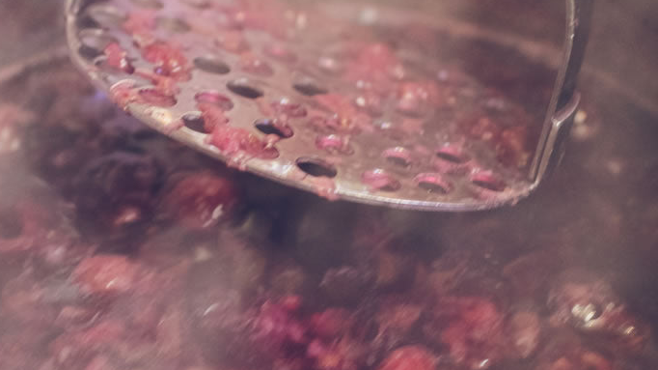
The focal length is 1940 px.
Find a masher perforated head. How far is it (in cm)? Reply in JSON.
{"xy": [321, 94], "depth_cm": 36.0}
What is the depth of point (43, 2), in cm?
37.2
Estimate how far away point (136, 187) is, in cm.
36.0
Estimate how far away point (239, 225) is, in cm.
35.0
